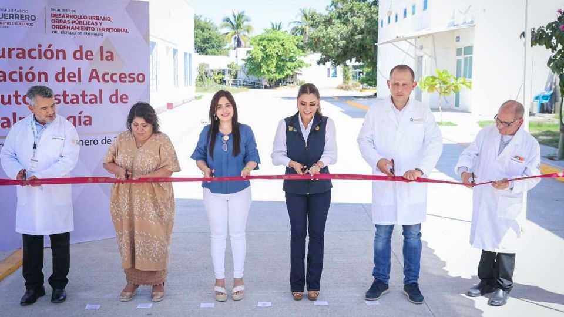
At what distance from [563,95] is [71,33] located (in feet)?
27.7

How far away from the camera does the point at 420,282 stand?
17.7 feet

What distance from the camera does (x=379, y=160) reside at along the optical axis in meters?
4.70

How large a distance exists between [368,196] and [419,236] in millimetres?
4244

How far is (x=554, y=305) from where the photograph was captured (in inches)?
188

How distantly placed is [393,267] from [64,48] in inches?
157

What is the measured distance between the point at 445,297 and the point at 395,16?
103 feet

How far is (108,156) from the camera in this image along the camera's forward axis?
4750mm

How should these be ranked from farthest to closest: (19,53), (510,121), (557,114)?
(557,114) → (19,53) → (510,121)

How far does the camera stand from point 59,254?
4.89 m

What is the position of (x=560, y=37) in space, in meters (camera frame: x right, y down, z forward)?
(4.34, -1.89, 9.31)

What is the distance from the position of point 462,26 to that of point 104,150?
19.8 metres

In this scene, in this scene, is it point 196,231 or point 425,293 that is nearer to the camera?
point 425,293

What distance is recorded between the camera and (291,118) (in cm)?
480

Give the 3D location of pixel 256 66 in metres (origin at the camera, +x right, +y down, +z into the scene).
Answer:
(-2.86, -10.27, 66.75)

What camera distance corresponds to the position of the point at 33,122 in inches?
189

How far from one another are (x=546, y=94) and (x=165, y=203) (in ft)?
64.2

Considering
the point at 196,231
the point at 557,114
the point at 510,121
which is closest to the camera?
the point at 510,121

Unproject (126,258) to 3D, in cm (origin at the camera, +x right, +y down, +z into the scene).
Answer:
(-124, 80, 477)

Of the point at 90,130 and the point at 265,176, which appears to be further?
the point at 90,130

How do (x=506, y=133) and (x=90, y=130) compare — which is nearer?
(x=506, y=133)

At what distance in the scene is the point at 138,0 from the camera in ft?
21.3

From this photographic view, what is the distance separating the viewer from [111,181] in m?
4.80
